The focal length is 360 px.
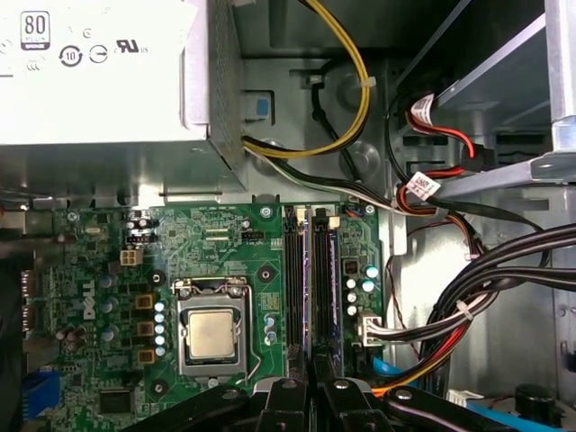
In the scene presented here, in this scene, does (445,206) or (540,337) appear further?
(540,337)

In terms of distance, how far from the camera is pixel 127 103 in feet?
0.35

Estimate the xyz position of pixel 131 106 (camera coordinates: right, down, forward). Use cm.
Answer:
(-4.7, -3.4, 10.7)

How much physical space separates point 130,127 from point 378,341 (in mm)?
188

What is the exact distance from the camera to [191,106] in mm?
107

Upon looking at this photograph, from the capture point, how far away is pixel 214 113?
117 mm

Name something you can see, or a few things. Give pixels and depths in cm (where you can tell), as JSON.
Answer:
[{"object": "silver chip", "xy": [214, 335], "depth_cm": 23.9}, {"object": "ram", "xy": [308, 288]}]

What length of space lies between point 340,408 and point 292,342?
152 millimetres

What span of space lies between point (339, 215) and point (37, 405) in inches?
9.01

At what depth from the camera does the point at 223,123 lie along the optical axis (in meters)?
0.14

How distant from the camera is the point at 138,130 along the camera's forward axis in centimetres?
10.7

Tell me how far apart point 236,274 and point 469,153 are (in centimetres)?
16.1

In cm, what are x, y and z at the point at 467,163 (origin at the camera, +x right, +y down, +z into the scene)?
(9.1, -2.9, 17.8)

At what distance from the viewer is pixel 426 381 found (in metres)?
0.20

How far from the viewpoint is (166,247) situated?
246 mm

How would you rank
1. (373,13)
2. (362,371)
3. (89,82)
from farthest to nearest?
(362,371), (373,13), (89,82)

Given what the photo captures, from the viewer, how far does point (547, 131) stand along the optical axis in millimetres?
254

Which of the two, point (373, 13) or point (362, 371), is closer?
point (373, 13)
